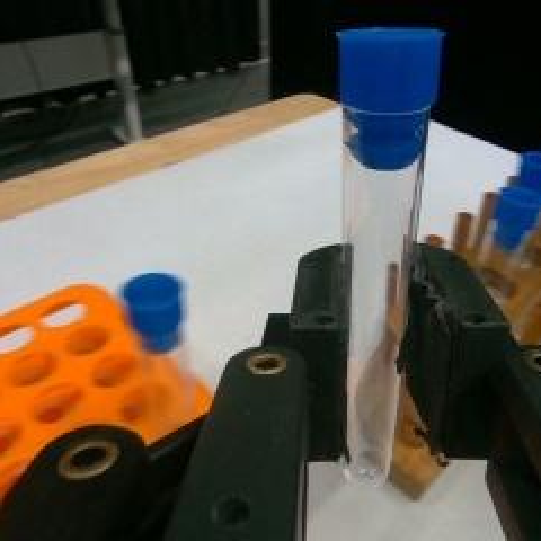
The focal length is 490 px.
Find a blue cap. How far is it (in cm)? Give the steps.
Location: (154, 289)
Edges: (152, 273), (152, 352)
Size in pixels = 352 - 273 = 79 px
Physical size ≈ 2.2 cm
Depth = focal length × physical size / size in pixels = 490 × 2.2 / 79 = 13.6 cm
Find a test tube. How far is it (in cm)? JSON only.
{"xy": [388, 57], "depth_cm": 5.9}
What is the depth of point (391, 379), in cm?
9.1
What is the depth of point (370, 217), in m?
0.072
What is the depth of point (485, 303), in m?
0.080
